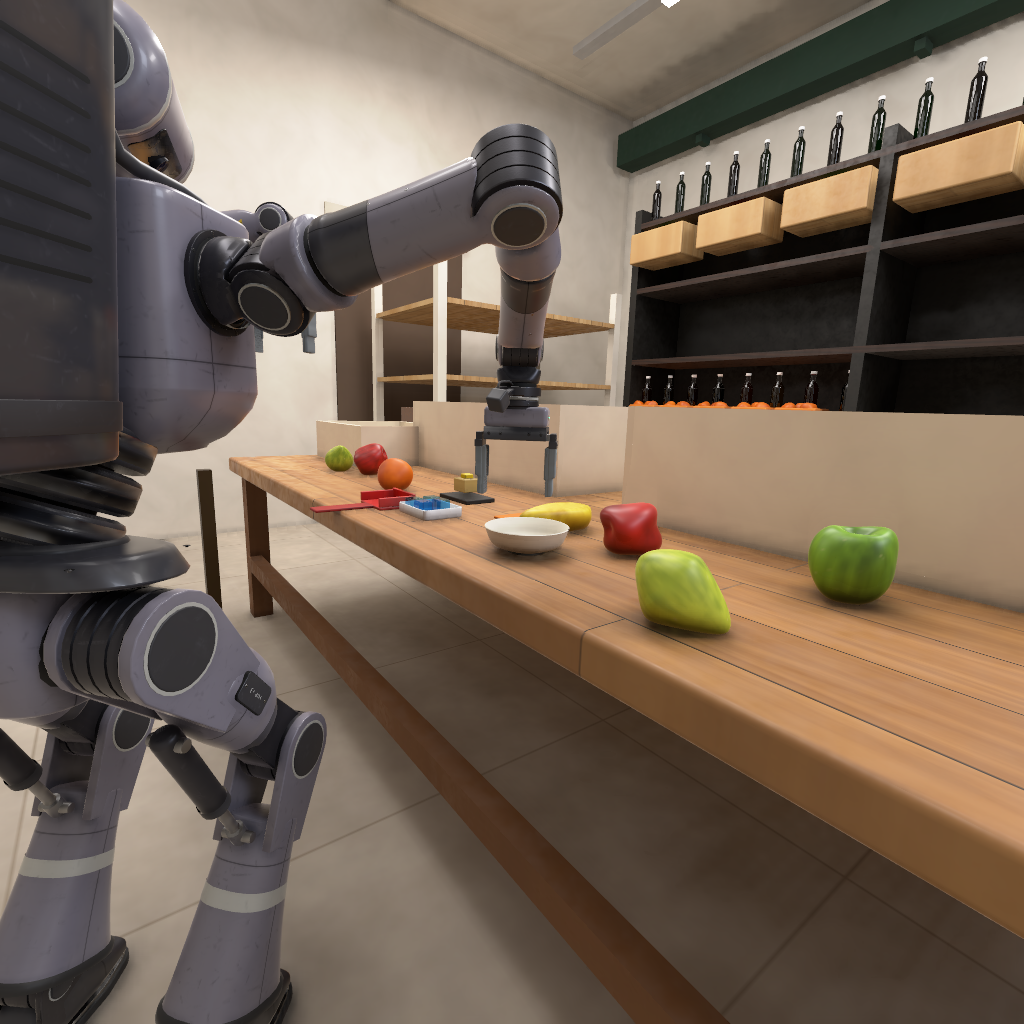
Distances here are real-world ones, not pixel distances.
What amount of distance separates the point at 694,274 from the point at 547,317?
133.0 cm

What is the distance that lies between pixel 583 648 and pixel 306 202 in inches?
167.74

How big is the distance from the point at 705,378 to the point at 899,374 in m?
1.291

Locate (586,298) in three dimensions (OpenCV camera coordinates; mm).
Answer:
(756, -2167, 5516)

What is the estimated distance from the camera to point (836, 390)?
11.264 ft

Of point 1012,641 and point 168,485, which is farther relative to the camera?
point 168,485

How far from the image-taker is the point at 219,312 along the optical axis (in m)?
0.617

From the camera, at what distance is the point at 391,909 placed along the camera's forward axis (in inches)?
40.95

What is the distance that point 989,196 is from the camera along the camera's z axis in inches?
109.26

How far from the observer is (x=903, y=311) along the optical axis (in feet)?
9.946

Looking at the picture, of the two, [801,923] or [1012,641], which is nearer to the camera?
[1012,641]

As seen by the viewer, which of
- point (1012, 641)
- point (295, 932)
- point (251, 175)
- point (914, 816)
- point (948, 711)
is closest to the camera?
point (914, 816)

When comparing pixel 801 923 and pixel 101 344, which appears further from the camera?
pixel 801 923

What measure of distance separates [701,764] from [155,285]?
1.590 meters

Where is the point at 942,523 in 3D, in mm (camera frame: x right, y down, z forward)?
(628, 17, 792)

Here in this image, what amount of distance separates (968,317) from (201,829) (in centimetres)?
394.3

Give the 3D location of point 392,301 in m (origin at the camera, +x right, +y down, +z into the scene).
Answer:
(-0.947, -1.668, 4.306)

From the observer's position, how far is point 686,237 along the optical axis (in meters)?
3.573

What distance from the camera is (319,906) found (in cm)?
104.2

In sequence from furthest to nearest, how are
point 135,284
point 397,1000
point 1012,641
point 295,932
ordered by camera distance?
1. point 295,932
2. point 397,1000
3. point 1012,641
4. point 135,284

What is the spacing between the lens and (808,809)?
430 mm

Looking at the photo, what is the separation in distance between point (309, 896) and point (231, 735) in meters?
0.593

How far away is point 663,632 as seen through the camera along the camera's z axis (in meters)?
0.630
